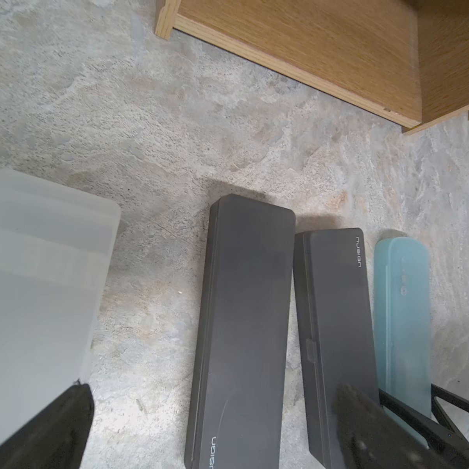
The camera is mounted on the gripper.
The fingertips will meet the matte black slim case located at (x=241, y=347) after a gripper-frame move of 0.7 in to the right, 2.4 in down and 2.9 in forward.
